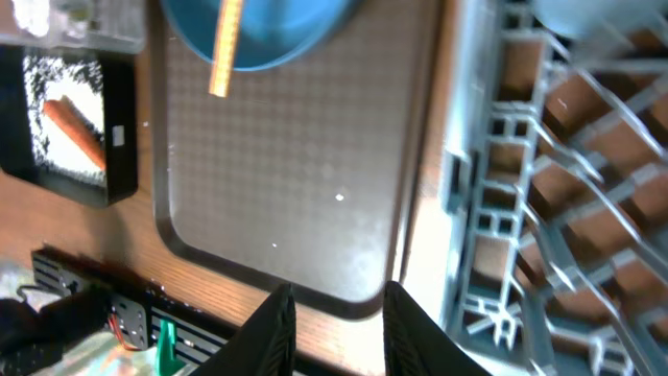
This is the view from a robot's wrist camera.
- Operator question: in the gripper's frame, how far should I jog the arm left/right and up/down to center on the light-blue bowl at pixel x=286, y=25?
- left 4.0 centimeters, up 7.6 centimeters
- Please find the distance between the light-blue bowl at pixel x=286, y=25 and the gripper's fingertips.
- roughly 26.9 centimeters
